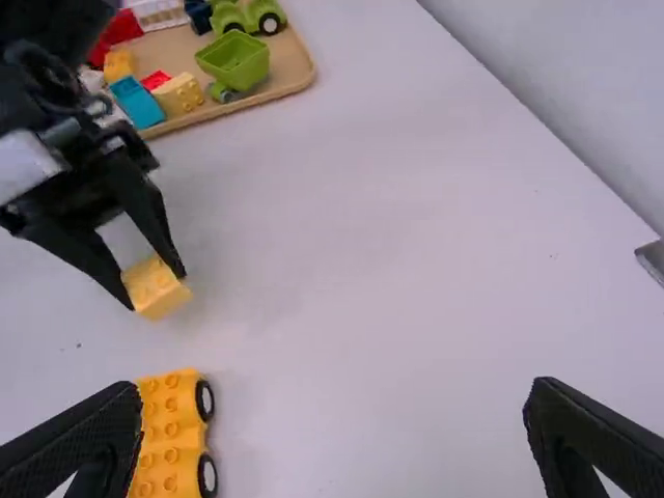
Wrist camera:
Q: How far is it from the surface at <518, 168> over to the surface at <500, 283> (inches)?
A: Measured point to point, the surface at <518, 168> and the surface at <500, 283> are 5.0 in apart.
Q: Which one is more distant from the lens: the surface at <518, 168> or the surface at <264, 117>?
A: Comparing how far the surface at <518, 168> and the surface at <264, 117> are from the camera, the farther is the surface at <264, 117>.
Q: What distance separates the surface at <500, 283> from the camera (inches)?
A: In this image, the depth of the surface at <500, 283> is roughly 12.5 in.
